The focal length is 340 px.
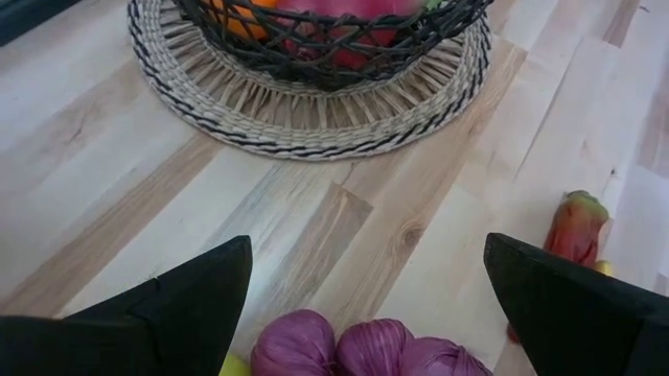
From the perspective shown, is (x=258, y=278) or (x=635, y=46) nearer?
(x=258, y=278)

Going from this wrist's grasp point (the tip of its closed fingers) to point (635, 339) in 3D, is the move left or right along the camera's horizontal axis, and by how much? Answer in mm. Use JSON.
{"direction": "right", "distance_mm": 41}

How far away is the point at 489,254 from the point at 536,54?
35.8 cm

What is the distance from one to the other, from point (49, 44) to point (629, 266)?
0.55 meters

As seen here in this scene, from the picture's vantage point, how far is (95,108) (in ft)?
0.94

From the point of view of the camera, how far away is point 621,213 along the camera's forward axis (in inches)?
11.62

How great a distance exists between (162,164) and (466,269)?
0.26 m

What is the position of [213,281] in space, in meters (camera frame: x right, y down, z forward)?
(-0.030, 0.021, 0.081)

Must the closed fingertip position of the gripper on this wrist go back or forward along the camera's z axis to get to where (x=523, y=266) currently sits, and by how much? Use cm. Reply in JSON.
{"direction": "back", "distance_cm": 2.3}

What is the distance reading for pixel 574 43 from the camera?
384mm

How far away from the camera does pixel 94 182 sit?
0.26m

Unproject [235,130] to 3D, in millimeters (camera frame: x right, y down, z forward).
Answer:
(-87, -52, 287)

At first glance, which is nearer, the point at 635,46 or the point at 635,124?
the point at 635,124

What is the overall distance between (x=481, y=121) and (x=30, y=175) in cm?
38.2

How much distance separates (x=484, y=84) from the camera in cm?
34.4

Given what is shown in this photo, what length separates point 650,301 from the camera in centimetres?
6.2

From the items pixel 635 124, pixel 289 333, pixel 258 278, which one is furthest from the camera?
pixel 635 124

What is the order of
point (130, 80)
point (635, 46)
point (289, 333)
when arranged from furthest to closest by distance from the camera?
point (635, 46) > point (130, 80) > point (289, 333)

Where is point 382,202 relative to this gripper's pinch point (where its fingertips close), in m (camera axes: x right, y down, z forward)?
(0.026, -0.011, 0.168)

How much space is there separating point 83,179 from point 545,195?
1.251 ft

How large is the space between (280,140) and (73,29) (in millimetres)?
234

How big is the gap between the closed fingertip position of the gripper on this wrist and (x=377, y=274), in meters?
0.15

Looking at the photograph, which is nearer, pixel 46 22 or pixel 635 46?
pixel 46 22

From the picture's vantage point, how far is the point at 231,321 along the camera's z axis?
9.1cm

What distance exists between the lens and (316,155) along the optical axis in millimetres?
285

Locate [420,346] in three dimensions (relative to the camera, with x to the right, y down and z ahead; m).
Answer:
(0.045, 0.084, 0.182)

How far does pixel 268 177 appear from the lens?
0.28m
